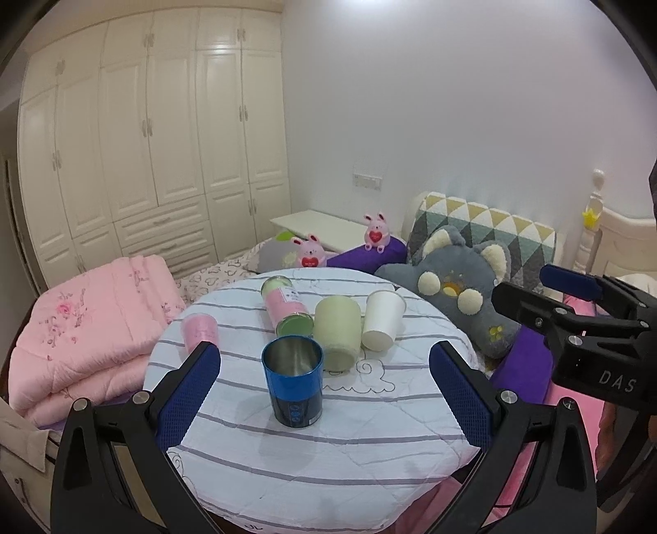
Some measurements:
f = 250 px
From where this photo was taken, how far away is the spot at pixel (380, 157), in meters? No need to be exact. 1.4 m
Depth-wise, which is further back, the spot at pixel (383, 128) or the spot at pixel (294, 191)? the spot at pixel (294, 191)
Give me the depth of the spot at pixel (518, 260). (Unit: meters) No need to be exact. 0.8 m
